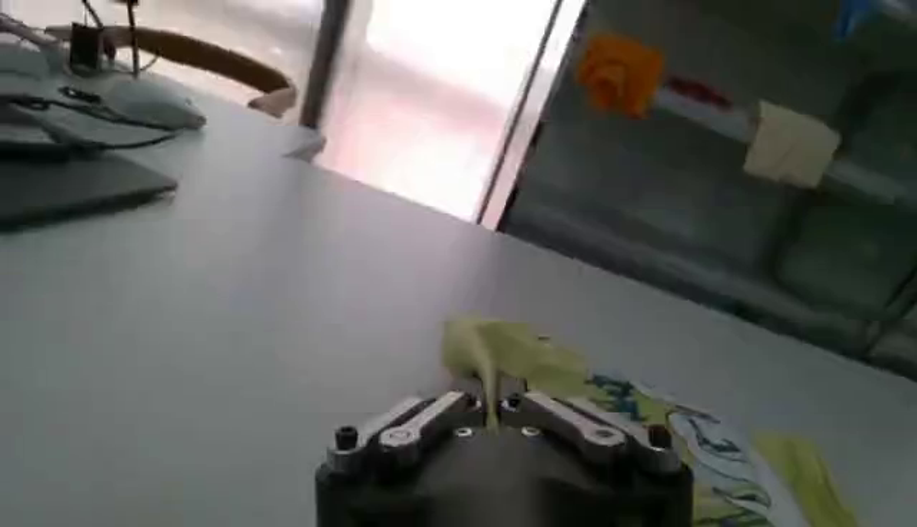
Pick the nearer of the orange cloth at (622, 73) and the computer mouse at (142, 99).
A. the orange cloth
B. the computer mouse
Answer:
B
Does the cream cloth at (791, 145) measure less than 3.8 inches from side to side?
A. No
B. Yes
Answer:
A
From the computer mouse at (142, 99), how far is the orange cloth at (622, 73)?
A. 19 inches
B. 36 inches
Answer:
B
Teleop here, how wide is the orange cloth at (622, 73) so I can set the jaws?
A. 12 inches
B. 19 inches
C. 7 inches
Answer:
C
